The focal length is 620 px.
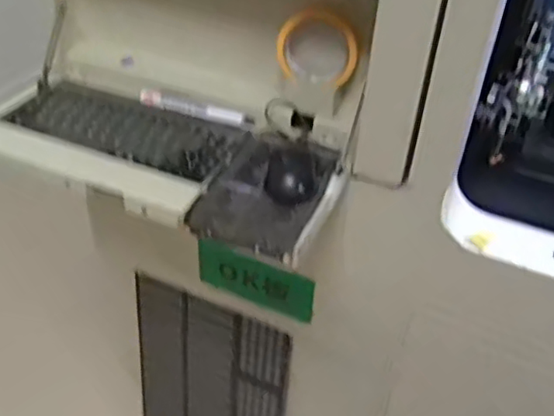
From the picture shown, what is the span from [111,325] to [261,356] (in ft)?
2.03

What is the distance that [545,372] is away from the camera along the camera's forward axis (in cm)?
82.8

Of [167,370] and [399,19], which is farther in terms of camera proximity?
[167,370]

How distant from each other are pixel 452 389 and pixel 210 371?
1.402ft

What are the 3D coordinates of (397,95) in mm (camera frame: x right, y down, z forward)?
(128, -120, 663)

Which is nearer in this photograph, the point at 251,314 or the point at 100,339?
the point at 251,314

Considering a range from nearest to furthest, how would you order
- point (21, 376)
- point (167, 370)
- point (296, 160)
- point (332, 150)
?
point (296, 160) → point (332, 150) → point (167, 370) → point (21, 376)

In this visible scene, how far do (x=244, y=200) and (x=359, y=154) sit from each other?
156 mm

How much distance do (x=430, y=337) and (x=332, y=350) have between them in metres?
0.17

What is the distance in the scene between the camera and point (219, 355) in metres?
1.10

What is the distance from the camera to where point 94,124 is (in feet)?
2.48

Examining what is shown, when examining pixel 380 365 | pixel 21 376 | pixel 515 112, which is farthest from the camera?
pixel 21 376

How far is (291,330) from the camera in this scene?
39.03 inches

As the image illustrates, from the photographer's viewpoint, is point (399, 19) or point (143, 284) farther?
point (143, 284)

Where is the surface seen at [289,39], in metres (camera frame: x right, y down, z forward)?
(0.015, -0.202, 0.748)

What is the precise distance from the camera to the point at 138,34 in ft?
2.70

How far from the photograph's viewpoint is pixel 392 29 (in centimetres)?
62.2

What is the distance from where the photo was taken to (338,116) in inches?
29.89

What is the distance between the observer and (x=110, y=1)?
0.81 meters

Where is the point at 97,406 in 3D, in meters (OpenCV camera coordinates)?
(-0.423, 0.467, 1.474)

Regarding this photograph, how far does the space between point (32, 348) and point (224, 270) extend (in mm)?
803

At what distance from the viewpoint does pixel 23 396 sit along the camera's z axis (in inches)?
58.14

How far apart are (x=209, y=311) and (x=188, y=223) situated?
44.0 cm
